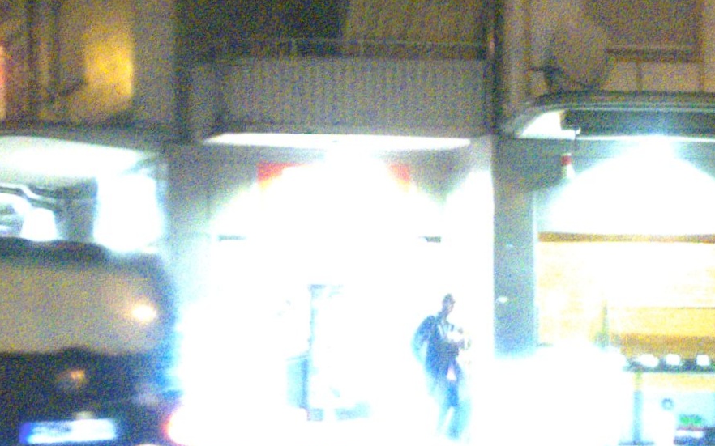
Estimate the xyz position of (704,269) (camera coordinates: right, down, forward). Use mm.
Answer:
(3965, 503, 14798)

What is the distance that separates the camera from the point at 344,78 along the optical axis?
14973 millimetres

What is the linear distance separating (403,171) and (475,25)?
6.09ft

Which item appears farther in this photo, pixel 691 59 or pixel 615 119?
pixel 691 59

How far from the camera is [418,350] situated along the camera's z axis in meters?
13.8

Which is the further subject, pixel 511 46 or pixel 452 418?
pixel 511 46

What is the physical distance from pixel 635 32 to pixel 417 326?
4242mm

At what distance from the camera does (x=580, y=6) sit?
15059 mm

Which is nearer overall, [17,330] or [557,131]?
[17,330]

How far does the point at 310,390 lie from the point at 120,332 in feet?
35.9

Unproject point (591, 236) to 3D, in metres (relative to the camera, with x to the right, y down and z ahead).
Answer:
(2.65, 0.15, 14.73)

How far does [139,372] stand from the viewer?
717 cm

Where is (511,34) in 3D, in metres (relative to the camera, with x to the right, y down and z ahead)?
(1.75, -2.04, 14.91)

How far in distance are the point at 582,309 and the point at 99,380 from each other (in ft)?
28.2

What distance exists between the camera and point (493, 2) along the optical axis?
15031 mm

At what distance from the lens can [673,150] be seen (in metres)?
14.9

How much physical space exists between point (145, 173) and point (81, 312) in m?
9.07

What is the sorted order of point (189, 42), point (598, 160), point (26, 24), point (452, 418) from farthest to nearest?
point (26, 24) → point (189, 42) → point (598, 160) → point (452, 418)

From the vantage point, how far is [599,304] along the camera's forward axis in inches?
577

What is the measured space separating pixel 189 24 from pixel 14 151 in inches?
104

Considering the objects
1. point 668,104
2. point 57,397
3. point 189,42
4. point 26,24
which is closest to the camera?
point 57,397

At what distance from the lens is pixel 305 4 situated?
16522 millimetres

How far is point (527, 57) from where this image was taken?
48.9 feet
